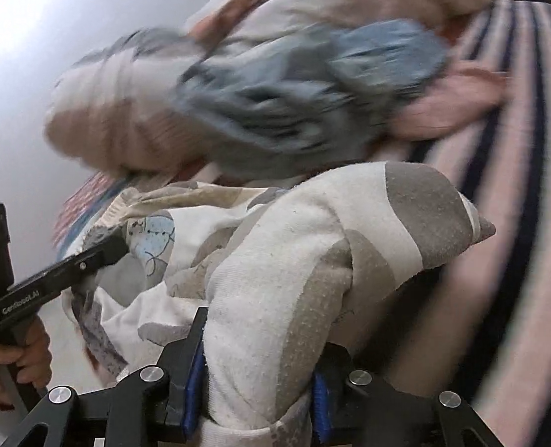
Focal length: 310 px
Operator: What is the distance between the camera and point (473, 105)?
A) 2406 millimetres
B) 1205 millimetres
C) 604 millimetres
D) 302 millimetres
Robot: D
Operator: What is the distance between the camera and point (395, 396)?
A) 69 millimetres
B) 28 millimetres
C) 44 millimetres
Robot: A
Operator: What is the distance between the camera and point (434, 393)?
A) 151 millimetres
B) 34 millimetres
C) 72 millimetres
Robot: A
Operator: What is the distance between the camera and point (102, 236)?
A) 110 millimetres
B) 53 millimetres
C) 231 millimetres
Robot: C
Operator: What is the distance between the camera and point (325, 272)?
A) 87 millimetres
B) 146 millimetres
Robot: A
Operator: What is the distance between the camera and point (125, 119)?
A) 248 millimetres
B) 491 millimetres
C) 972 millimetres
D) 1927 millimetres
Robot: B
